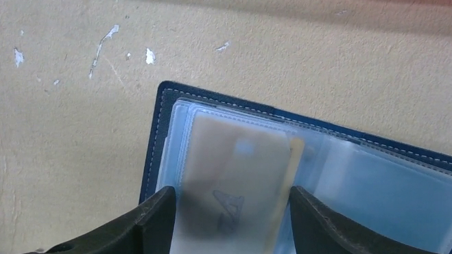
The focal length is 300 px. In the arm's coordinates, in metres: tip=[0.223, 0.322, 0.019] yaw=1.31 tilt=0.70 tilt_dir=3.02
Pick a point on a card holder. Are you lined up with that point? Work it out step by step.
Card holder: pixel (235, 150)
Going straight down, the gripper lands at: (233, 190)
Error right in the picture ≈ 0.001 m
Error up in the picture ≈ 0.021 m
Picture right, in the arm's axes = (cos(yaw), sin(yaw)) = (cos(1.31), sin(1.31)) = (0.258, 0.966)
Picture up, in the arm's axes = (-sin(yaw), cos(yaw)) = (-0.966, 0.258)
Move = error right × picture right + error up × picture up = 0.001 × (0.258, 0.966) + 0.021 × (-0.966, 0.258) = (-0.020, 0.006) m
Target = tip + move = (0.223, 0.322) + (-0.020, 0.006) = (0.203, 0.328) m
Distance to move = √((-0.020)² + 0.006²) = 0.021 m
Lined up (within 0.02 m)? 0.021 ≥ 0.02, so no
